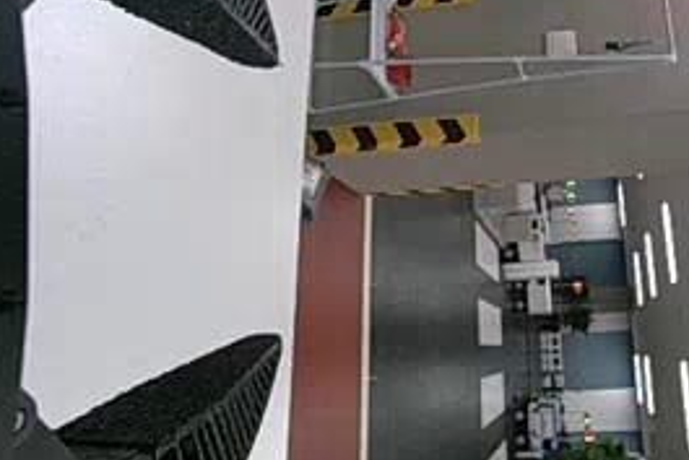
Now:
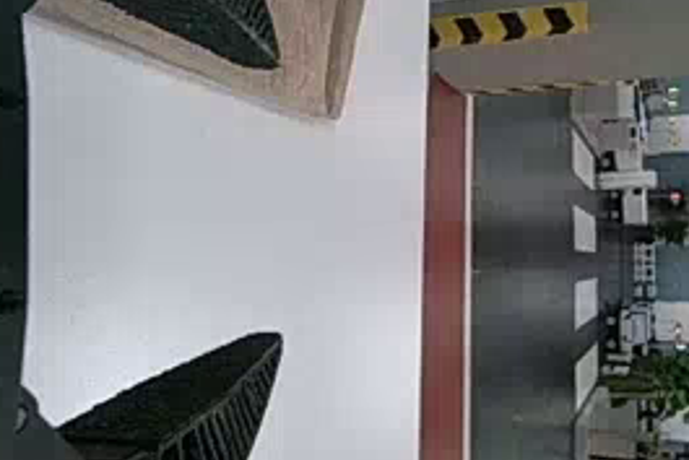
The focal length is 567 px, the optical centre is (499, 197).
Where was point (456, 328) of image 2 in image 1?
[351, 441]
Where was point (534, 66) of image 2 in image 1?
[430, 171]
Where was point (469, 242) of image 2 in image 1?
[367, 346]
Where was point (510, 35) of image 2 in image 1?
[406, 143]
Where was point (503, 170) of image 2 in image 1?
[403, 268]
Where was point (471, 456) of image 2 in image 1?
out of view
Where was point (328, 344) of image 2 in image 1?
out of view
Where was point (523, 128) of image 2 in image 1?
[425, 225]
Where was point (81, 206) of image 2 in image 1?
out of view
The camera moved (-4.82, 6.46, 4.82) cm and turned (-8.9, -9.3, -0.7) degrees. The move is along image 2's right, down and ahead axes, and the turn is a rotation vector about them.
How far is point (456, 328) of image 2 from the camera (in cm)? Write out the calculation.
In image 1: (351, 441)
Lens distortion: small
With the camera's turn undone = (351, 441) rotated by (8.9, 9.3, 0.7) degrees = (449, 336)
Parallax in y = 336 - 328 = 8 px, too small to triangulate
Estimated depth ≈ 301.5 cm
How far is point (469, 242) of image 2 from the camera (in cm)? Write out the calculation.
In image 1: (367, 346)
Lens distortion: small
With the camera's turn undone = (367, 346) rotated by (8.9, 9.3, 0.7) degrees = (463, 251)
Parallax in y = 251 - 242 = 9 px, too small to triangulate
Estimated depth ≈ 323.9 cm
